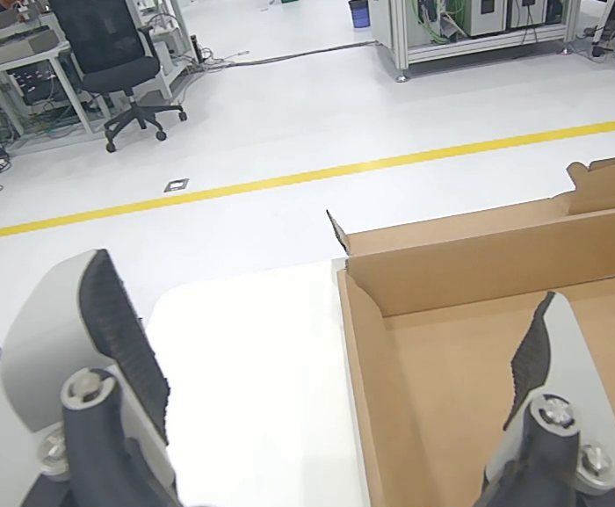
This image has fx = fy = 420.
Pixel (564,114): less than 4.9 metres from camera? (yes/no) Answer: Yes.
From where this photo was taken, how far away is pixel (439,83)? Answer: Around 276.5 centimetres.
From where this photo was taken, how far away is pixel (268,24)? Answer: Around 486.0 centimetres.
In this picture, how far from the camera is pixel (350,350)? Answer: Around 29.3 centimetres.
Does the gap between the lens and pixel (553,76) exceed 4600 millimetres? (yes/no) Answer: No.
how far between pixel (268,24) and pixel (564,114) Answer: Around 375.4 centimetres.
